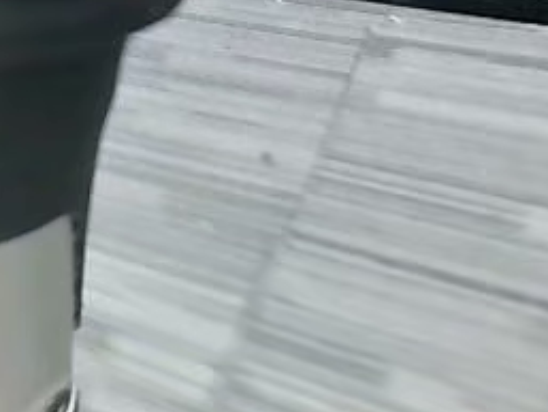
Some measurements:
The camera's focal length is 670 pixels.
Q1. How much distance separates the camera from the point at column 158, row 180? Give it in metres. Use a full sentence.
A1. The photo places the point at column 158, row 180 at a depth of 0.850 m.

Q2. in the picture how much farther away the point at column 269, row 383 is than the point at column 15, row 118
Give it in metres. Use a full sentence.
A2. The front-to-back separation from the point at column 15, row 118 back to the point at column 269, row 383 is 0.656 m.

Q3. what is distance of the point at column 3, row 176 to the camera
Give it in metres. Use a full sentence.
A3. By my estimate, the point at column 3, row 176 is 0.067 m from the camera.

Q4. What's the z-distance of the point at column 73, row 250 from the camera? Give it in metres. Use a full sentence.
A4. Looking through the camera, the point at column 73, row 250 is about 0.082 m away.

Q5. What depth would a depth sensor at the camera report for the point at column 320, row 195? Give it in metres. Use a full sentence.
A5. Looking through the camera, the point at column 320, row 195 is about 0.768 m away.

Q6. what is distance between the point at column 399, row 30 and the point at column 3, row 176
Give it in metres. Use a full sentence.
A6. The 3D distance between the point at column 399, row 30 and the point at column 3, row 176 comes to 0.791 m.

